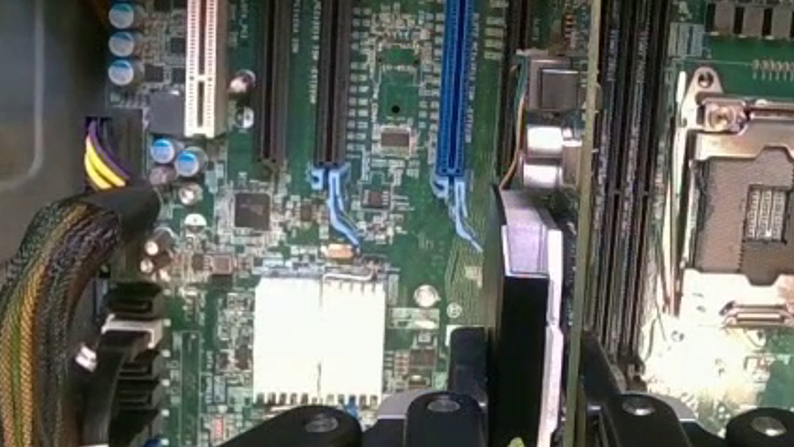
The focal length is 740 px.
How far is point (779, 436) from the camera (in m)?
0.11
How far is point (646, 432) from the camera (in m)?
0.11
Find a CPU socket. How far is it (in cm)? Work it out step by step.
Position in the image: (774, 173)
Opposite edges: (758, 328), (777, 101)
Size in pixels = √((777 − 758)² + (328 − 101)²) = 228 px
Physical size ≈ 8.3 cm
Depth = focal length × physical size ÷ size in pixels = 740 × 8.3 ÷ 228 = 26.9 cm
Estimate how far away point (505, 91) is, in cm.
25.1
